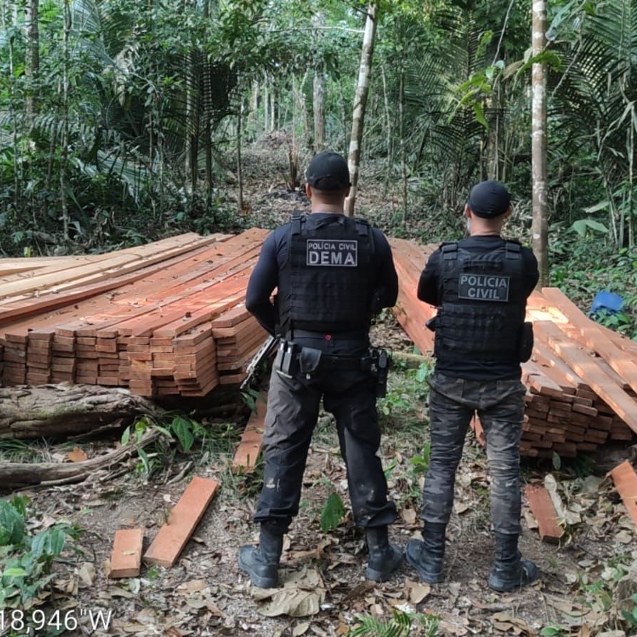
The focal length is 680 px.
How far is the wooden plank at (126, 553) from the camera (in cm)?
312.5
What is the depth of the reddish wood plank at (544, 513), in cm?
371.9
